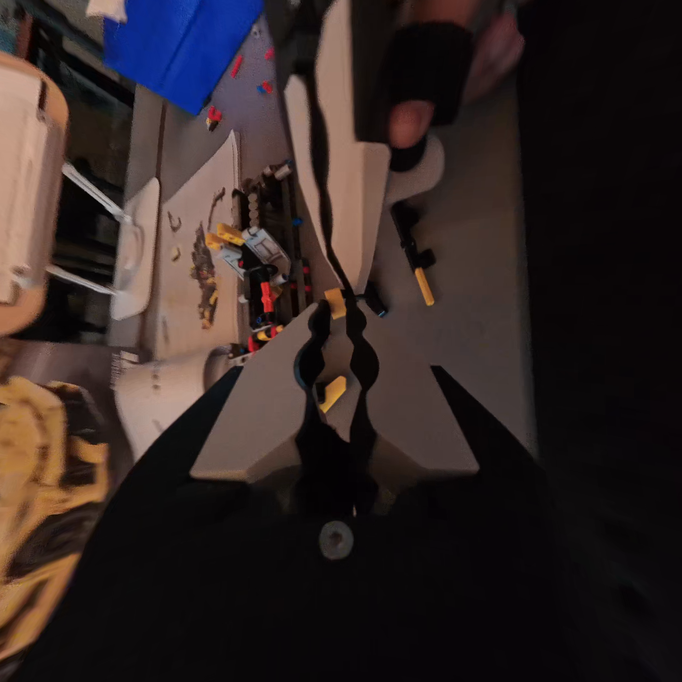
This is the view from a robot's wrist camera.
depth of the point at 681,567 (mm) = 93
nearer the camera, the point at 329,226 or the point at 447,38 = point at 447,38
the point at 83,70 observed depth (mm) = 1603
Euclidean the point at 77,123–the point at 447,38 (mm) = 4670
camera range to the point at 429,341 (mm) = 173
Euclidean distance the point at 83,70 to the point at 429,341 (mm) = 2566
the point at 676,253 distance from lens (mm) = 101
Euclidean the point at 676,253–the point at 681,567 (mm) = 105
